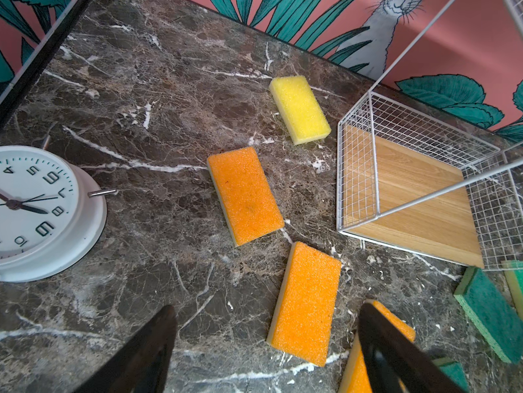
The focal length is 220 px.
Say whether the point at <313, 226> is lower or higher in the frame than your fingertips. higher
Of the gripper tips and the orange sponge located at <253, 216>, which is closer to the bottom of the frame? the gripper tips
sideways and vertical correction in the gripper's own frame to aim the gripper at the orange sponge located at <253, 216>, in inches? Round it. left: 1 in, then down: 3 in
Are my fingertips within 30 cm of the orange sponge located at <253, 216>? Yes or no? yes
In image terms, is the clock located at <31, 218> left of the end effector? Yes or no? yes
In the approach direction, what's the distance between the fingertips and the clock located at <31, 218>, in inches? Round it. 4 in
